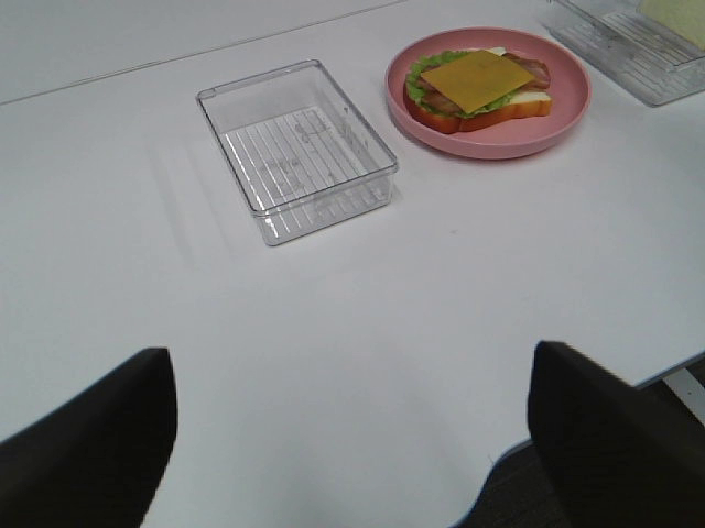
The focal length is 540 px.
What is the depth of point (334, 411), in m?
0.37
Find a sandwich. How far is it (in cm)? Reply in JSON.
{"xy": [466, 90], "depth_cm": 55.5}
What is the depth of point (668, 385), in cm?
41.5
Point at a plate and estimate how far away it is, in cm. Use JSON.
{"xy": [514, 138], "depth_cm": 54.8}
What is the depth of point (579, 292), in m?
0.43
